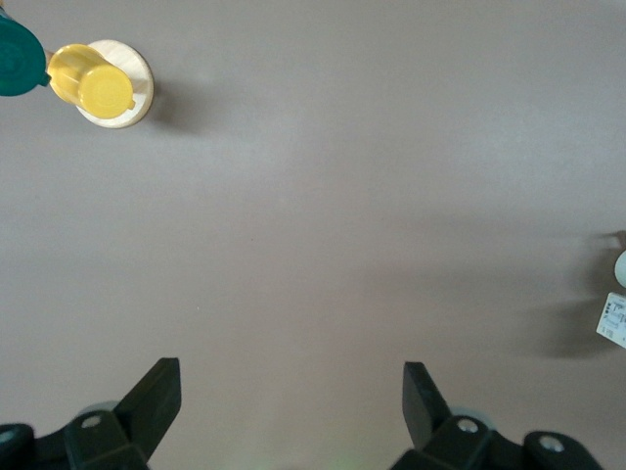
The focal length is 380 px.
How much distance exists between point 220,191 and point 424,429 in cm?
55.0

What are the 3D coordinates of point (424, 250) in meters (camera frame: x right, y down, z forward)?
(0.178, 0.018, 0.619)

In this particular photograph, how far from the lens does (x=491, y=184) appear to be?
0.595 meters

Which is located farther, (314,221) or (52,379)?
(52,379)

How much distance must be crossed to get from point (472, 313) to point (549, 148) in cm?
28.8

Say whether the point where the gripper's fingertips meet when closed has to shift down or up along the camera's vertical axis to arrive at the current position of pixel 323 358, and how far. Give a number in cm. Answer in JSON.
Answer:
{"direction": "down", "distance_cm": 14.7}

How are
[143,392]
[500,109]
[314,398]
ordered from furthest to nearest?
[314,398] > [500,109] > [143,392]

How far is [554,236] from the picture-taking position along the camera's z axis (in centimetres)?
60.5

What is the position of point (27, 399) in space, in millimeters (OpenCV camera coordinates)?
(-540, 301, 705)

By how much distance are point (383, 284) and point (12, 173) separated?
0.650 meters

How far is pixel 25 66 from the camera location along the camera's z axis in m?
0.391

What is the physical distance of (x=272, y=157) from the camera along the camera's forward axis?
60.4cm

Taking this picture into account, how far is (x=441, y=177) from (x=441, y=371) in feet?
1.092

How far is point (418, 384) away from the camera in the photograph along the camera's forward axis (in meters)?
0.131

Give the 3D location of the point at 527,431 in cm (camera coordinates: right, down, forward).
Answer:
(37.7, 34.2, 66.9)

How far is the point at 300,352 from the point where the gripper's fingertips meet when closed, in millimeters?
516

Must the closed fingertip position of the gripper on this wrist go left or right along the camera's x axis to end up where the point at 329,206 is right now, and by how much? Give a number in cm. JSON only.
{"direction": "right", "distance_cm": 3.1}

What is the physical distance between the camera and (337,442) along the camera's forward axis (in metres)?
0.690

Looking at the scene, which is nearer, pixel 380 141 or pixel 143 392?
pixel 143 392

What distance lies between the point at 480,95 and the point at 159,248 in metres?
0.569

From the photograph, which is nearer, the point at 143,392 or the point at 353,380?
the point at 143,392

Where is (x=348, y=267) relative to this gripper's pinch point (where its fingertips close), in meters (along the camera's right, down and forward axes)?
(0.064, -0.015, 0.466)

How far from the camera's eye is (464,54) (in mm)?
563

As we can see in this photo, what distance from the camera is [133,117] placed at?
58.8 cm

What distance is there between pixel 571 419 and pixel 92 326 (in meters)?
0.864

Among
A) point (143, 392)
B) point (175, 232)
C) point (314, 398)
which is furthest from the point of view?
point (314, 398)

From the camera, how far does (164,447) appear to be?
71.0cm
